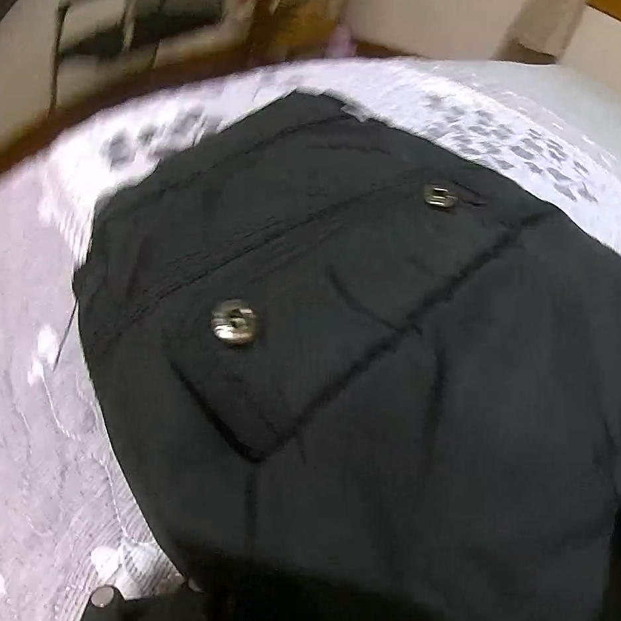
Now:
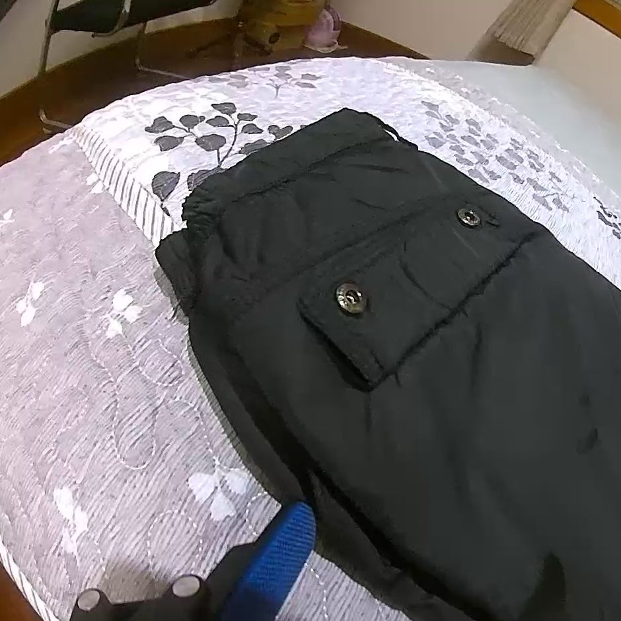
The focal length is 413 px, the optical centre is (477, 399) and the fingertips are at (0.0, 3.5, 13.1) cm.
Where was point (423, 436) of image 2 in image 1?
[340, 532]
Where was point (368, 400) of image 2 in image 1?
[254, 478]
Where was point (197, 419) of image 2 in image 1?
[106, 480]
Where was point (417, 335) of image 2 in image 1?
[336, 371]
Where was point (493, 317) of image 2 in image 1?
[465, 336]
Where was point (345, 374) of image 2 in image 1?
[226, 436]
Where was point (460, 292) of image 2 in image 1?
[413, 300]
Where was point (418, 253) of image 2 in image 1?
[355, 248]
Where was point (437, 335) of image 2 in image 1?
[369, 369]
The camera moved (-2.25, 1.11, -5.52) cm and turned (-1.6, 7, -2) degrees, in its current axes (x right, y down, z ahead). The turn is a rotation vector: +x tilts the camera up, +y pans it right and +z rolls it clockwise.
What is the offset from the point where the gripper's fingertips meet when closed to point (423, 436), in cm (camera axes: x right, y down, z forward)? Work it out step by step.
Match in image 1: (340, 532)
Lens distortion: large, but it mostly cancels out here
With the camera's turn undone = (340, 532) rotated by (1.6, -7, 2) degrees = (278, 520)
Parallax in x = 278 - 423 = -145 px
Pixels from centre = 278 - 477 = -199 px
Depth = (focal length × move right - pixels from centre × move ahead) / parallax = (413 × (-2.25) - (-199) × (-5.52)) / (-145) = (-929.25 - 1098.48) / (-145) = -2027.73 / (-145) = 14.0 cm
Right of the camera = (x - centre x) × depth / focal length = (423 - 477) × 14.0 / 413 = -1.8 cm
Down from the camera = (y - centre y) × depth / focal length = (436 - 399) × 14.0 / 413 = 1.3 cm
Offset = (right, down, depth) - fingertips = (-1.8, 1.3, 14.0) - (0.0, 3.5, 13.1) = (-1.8, -2.2, 0.9) cm
Between the fingers? no
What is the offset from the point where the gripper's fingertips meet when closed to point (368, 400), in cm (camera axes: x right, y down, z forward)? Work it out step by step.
Match in image 1: (254, 478)
Lens distortion: too large to triangulate
Depth ≈ 12.6 cm
Right of the camera = (x - centre x) × depth / focal length = (368 - 477) × 12.6 / 413 = -3.3 cm
Down from the camera = (y - centre y) × depth / focal length = (400 - 399) × 12.6 / 413 = 0.0 cm
Offset = (right, down, depth) - fingertips = (-3.3, 0.0, 12.6) - (0.0, 3.5, 13.1) = (-3.3, -3.5, -0.5) cm
Between the fingers? no
